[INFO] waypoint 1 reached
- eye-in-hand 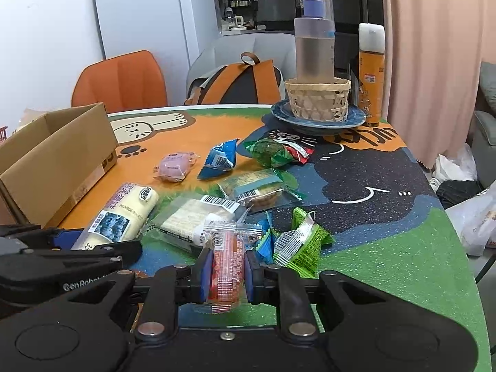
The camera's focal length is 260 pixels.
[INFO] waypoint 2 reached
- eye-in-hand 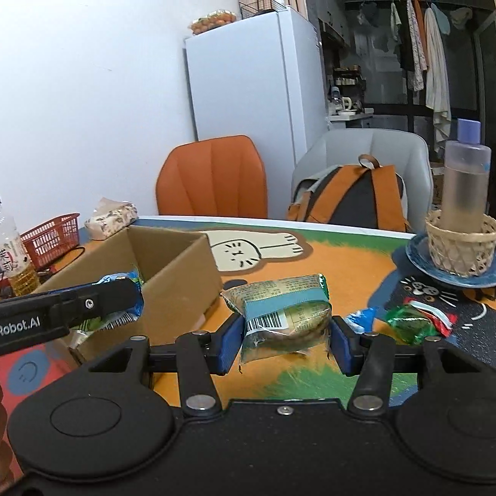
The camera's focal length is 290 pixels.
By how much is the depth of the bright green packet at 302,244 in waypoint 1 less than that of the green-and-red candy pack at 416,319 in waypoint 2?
7.6 cm
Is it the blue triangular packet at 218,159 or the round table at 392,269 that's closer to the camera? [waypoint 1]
the round table
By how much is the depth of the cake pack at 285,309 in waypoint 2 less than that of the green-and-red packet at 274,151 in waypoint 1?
16.6 cm
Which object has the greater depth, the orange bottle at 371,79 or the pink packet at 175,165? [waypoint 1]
the orange bottle
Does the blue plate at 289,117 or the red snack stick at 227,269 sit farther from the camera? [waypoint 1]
the blue plate
